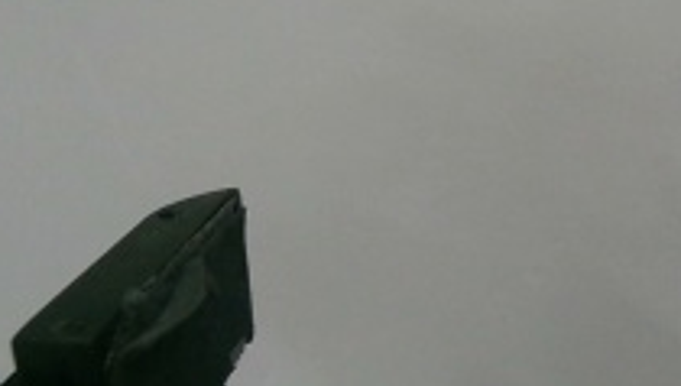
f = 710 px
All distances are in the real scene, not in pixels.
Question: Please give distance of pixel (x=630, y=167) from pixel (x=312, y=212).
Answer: 3.4 inches

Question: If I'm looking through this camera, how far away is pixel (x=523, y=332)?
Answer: 6.5 inches

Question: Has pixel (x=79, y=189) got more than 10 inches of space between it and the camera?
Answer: No

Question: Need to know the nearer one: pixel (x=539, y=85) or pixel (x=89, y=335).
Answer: Pixel (x=89, y=335)

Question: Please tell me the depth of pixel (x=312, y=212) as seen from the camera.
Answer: 7.7 inches

